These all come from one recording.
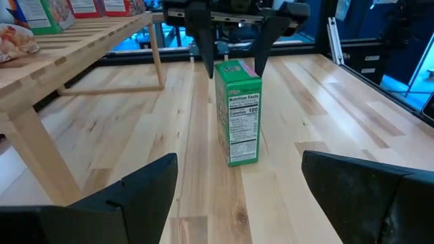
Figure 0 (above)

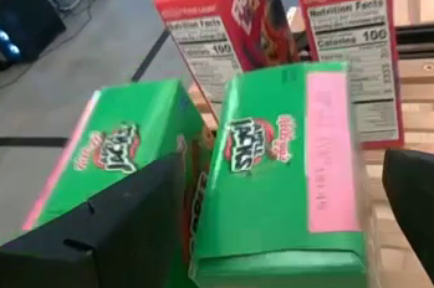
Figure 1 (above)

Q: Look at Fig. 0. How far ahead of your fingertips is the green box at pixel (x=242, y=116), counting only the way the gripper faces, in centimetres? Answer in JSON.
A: {"value_cm": 16.3}
